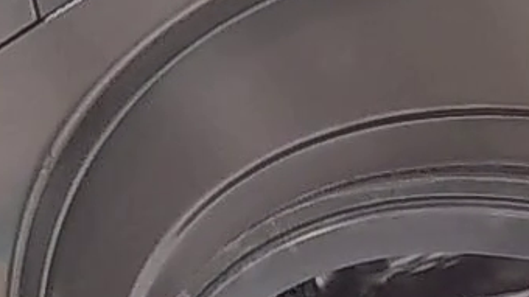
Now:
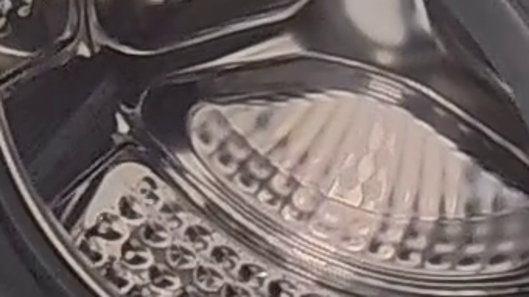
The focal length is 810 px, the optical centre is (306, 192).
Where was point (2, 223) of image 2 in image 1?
out of view
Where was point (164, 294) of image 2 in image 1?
out of view
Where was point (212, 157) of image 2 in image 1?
out of view
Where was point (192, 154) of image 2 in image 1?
out of view
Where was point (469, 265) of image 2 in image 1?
out of view
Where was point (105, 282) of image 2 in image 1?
out of view
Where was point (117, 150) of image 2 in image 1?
out of view
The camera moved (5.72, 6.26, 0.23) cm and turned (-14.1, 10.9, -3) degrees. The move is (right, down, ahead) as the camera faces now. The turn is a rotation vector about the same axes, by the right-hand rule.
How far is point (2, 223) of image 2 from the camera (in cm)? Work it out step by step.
In image 1: out of view, so can't triangulate
Estimated depth: about 41.5 cm
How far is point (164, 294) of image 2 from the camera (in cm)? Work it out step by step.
In image 1: out of view, so can't triangulate
Estimated depth: about 48.7 cm
